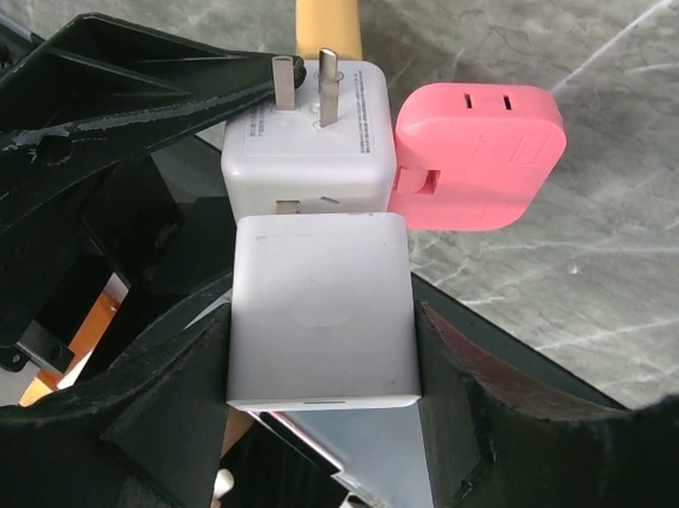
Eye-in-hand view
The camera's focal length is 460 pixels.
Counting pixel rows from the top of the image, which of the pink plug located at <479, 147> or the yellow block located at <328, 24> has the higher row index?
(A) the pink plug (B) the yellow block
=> (A)
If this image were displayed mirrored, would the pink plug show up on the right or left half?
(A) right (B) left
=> (B)
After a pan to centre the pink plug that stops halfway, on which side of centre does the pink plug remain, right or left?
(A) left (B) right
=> (B)
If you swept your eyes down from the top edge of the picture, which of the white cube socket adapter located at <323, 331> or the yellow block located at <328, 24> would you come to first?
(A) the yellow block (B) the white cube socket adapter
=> (A)
